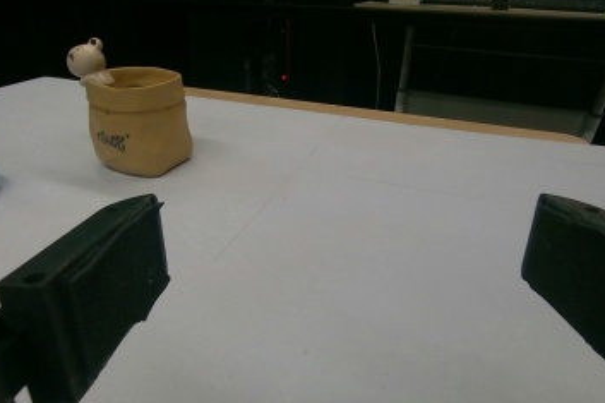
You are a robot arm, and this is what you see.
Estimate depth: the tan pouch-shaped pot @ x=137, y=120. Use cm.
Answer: approx. 28.9 cm
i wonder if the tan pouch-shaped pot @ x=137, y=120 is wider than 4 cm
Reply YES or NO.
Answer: YES
